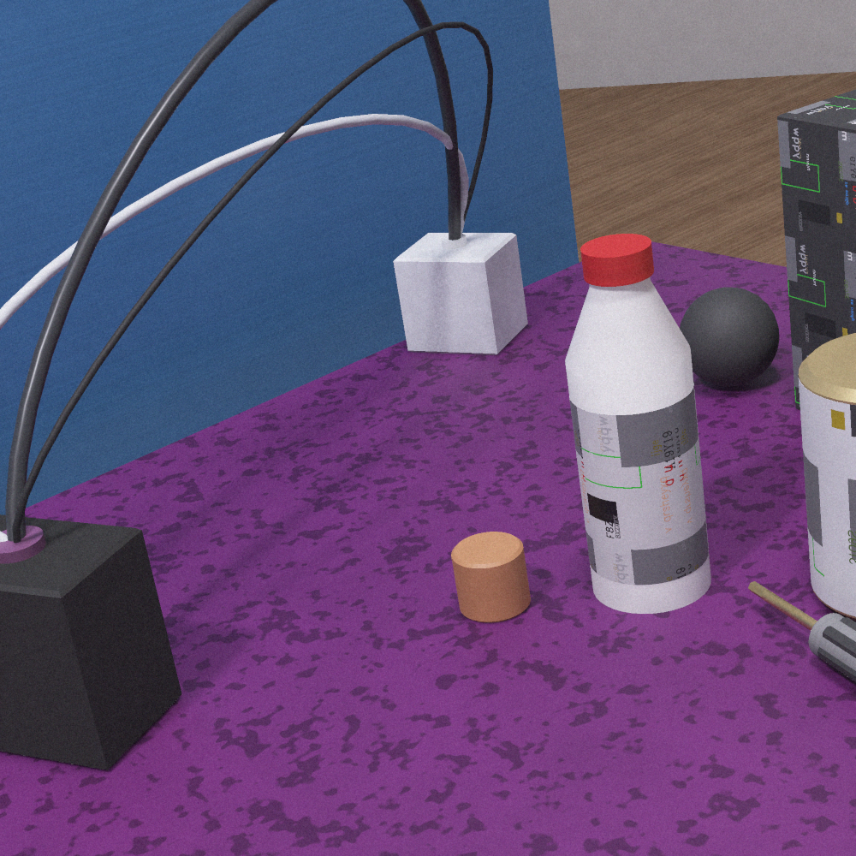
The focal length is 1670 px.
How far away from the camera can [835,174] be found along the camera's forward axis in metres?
0.834

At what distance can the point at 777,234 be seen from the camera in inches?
121.28

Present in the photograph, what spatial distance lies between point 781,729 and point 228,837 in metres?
0.220

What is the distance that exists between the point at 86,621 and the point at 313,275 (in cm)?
50.2

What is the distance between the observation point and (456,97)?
1.190 m

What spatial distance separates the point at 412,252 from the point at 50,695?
18.11 inches

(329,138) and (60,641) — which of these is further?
(329,138)

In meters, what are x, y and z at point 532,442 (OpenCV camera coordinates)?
(0.058, 0.008, 0.933)

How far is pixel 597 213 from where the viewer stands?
132.10 inches

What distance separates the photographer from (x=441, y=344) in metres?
1.073

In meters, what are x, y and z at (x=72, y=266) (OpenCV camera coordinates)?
(-0.154, -0.070, 0.723)

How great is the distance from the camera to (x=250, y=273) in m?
1.108

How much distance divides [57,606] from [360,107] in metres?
0.562

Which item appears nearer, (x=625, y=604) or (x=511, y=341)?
(x=625, y=604)

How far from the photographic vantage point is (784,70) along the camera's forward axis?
415.2cm

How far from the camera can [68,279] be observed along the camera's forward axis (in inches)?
28.41

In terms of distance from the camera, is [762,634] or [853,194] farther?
[853,194]

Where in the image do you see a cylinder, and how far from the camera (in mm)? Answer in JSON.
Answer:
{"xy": [490, 577], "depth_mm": 751}
